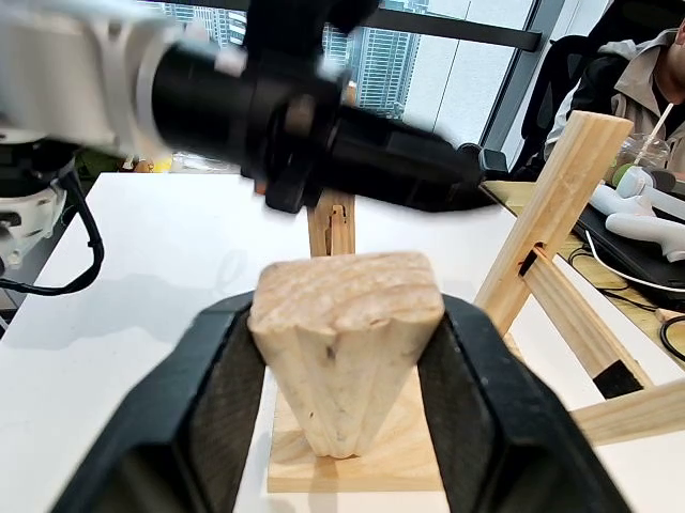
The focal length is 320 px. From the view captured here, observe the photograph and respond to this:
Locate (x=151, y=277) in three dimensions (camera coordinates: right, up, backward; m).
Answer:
(-0.216, -0.002, -0.369)

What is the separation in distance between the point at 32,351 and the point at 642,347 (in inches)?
24.46

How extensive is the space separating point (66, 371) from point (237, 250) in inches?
8.10

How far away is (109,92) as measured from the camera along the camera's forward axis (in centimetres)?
13.5

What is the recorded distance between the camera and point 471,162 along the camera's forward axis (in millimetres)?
150

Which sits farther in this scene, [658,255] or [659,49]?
[659,49]

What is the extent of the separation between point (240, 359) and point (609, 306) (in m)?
0.49

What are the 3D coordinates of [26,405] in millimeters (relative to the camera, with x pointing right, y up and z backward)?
(-252, -104, -256)

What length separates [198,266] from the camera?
0.39m

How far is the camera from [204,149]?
5.93 inches

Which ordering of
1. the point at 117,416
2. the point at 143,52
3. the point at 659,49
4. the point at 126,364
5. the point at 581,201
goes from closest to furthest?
the point at 117,416 < the point at 143,52 < the point at 581,201 < the point at 126,364 < the point at 659,49

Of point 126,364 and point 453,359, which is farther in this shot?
point 126,364

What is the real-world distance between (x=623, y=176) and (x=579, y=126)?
1.921 feet

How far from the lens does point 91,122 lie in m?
0.14

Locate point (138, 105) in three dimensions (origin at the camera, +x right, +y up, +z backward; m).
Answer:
(-0.086, 0.072, -0.138)

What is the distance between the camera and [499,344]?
0.219ft

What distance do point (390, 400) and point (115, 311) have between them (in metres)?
0.33

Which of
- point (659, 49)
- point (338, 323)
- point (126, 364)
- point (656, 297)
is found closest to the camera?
point (338, 323)

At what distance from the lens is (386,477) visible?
19.7 cm

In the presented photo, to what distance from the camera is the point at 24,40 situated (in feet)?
0.41

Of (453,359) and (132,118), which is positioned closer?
(453,359)

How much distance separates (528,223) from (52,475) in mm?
371

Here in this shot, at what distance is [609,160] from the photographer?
19.2cm
